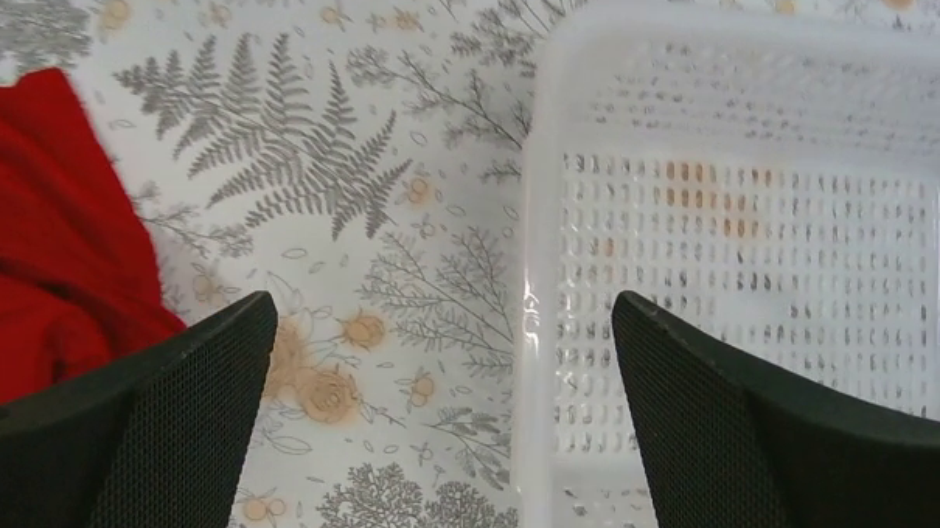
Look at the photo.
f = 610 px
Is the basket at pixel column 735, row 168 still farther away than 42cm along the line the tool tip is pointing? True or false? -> false
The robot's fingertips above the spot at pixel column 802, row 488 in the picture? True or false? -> true
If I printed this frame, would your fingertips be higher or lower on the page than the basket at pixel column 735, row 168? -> lower
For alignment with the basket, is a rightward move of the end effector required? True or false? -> true
